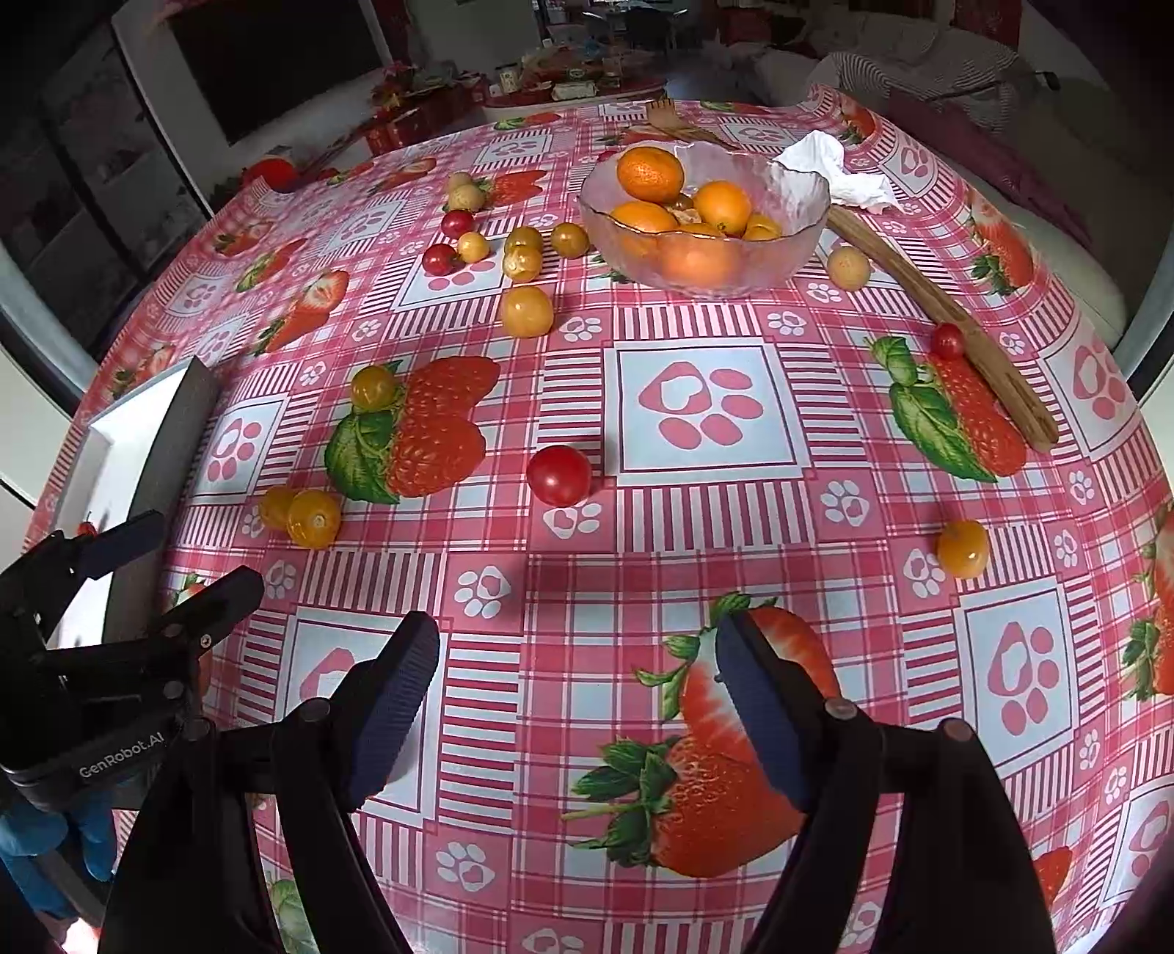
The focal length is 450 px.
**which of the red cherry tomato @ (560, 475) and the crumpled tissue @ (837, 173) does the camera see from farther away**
crumpled tissue

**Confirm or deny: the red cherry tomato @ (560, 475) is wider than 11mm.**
yes

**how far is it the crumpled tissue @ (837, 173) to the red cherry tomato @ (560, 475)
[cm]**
27.9

